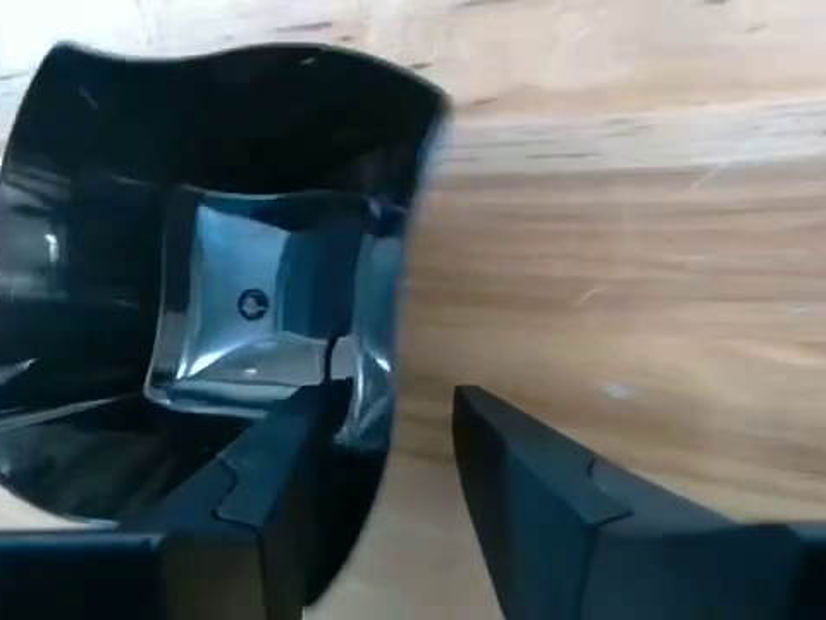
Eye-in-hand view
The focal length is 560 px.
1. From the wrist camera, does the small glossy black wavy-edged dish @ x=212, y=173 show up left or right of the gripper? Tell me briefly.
Hmm, left.
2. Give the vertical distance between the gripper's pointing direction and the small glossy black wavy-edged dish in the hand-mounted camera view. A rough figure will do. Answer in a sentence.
Go 0.04 m up.
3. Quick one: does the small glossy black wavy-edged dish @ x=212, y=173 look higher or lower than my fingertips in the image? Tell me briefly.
The small glossy black wavy-edged dish @ x=212, y=173 is higher in the image.
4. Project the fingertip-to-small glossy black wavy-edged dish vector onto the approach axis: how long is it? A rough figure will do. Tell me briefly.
0.04 m more.
